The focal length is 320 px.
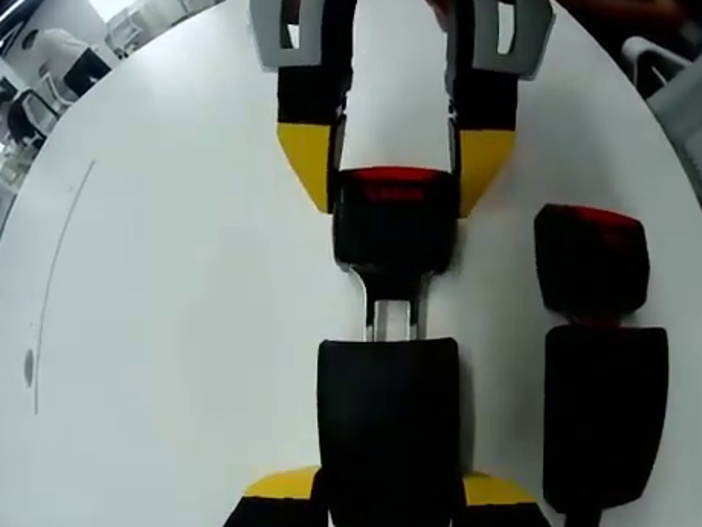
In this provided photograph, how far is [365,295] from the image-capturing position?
0.136 metres

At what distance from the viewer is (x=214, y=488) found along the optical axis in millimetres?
127

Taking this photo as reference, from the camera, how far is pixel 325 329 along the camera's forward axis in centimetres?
14.5

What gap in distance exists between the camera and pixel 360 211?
130 mm

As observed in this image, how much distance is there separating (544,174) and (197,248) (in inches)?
8.08

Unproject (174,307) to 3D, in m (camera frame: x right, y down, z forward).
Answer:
(-0.107, 0.022, 0.173)

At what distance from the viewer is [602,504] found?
0.069m

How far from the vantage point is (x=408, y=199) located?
127mm

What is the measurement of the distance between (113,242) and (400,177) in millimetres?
236

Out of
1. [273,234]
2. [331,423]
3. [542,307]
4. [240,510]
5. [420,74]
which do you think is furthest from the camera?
[420,74]

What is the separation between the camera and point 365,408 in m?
0.099

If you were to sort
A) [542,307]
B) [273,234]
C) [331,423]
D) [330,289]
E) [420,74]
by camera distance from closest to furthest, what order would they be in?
[331,423], [542,307], [330,289], [273,234], [420,74]

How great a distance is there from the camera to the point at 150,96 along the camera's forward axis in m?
0.318

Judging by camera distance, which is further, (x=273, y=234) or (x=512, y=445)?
(x=273, y=234)

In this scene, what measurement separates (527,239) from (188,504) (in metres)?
0.230

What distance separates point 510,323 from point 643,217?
4.41 inches

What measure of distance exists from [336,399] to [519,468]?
8.5 centimetres

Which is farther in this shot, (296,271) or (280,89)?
(296,271)

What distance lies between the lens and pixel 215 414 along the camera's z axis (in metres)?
0.142

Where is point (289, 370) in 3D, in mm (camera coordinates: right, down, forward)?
(-29, 48, 142)

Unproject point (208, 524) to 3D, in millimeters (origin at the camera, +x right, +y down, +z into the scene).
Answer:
(-84, 134, 120)

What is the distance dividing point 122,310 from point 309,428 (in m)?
0.161
